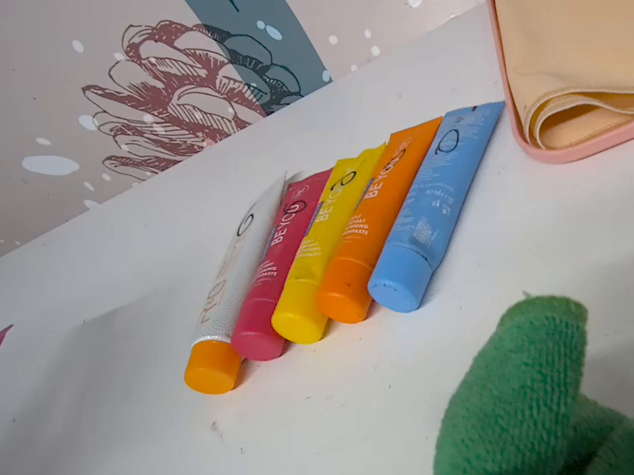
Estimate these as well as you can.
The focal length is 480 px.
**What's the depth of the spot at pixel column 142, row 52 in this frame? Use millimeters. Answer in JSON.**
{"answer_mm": 527}

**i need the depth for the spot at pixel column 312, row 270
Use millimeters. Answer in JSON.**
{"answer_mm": 263}

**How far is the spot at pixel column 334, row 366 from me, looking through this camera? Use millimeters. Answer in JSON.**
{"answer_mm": 235}

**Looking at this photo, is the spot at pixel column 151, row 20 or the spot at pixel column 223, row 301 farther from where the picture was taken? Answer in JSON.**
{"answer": "spot at pixel column 151, row 20"}

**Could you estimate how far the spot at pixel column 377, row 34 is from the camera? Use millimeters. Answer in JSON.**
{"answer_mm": 458}

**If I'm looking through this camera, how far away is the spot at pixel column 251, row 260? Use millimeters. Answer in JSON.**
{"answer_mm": 315}

